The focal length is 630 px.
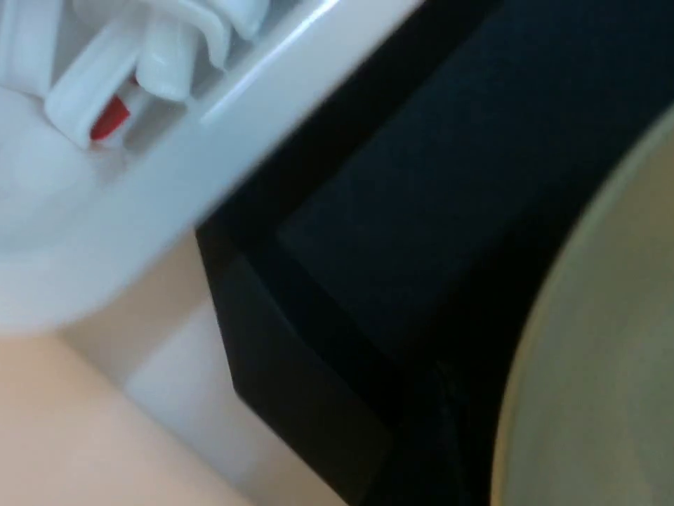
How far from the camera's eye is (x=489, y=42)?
204mm

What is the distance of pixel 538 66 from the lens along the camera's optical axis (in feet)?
0.68

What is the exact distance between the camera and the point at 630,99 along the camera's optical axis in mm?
210

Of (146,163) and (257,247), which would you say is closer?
(146,163)

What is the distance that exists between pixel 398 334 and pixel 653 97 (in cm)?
11.6

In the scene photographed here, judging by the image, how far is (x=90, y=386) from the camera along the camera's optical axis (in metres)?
0.21

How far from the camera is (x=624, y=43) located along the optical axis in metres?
0.21

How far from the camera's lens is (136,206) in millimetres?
114

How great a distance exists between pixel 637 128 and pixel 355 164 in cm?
9.5

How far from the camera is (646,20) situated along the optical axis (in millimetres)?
207

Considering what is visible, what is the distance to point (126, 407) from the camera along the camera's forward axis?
8.40 inches

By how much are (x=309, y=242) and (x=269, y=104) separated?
0.10 meters

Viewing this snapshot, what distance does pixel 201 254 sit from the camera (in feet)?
0.65

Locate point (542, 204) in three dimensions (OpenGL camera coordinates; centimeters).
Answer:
(6.9, 1.6, -21.2)

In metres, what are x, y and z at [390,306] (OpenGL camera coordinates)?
(0.018, -0.018, -0.211)

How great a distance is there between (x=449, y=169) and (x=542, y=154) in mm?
31

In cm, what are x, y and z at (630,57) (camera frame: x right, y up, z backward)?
(9.6, 6.4, -20.8)

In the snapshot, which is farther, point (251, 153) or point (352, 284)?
point (352, 284)

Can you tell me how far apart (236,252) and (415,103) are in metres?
0.07

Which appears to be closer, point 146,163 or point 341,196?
point 146,163

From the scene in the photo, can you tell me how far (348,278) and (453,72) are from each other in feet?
0.25
